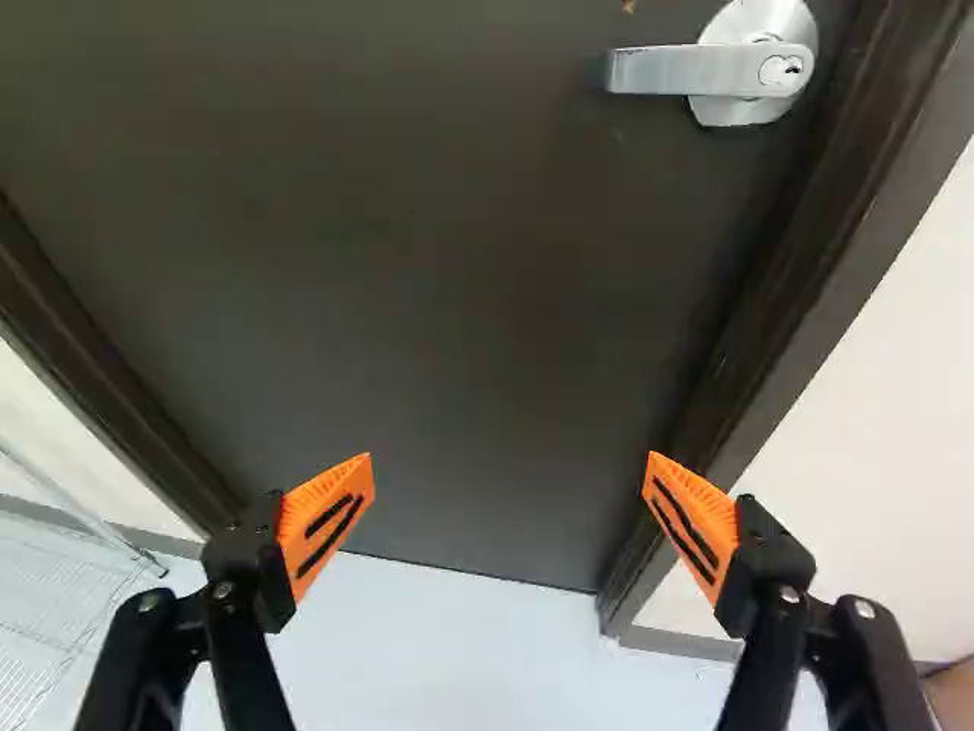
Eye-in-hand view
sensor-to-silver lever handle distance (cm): 22.6
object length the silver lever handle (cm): 12.9
